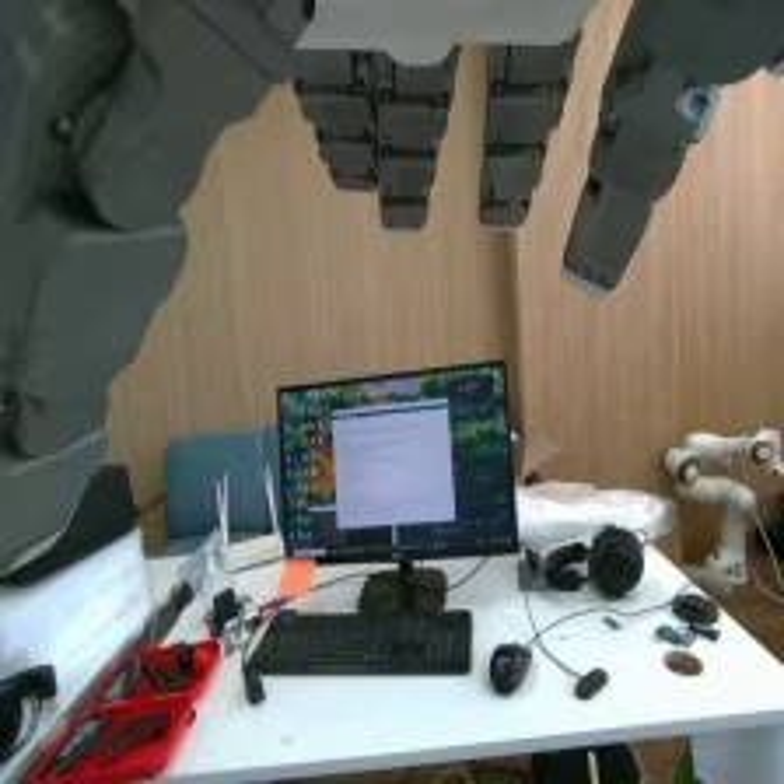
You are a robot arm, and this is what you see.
Ignore everything else; how wide is the monitor? No need to be exact. Don't use digits. -> Fifty-three centimetres
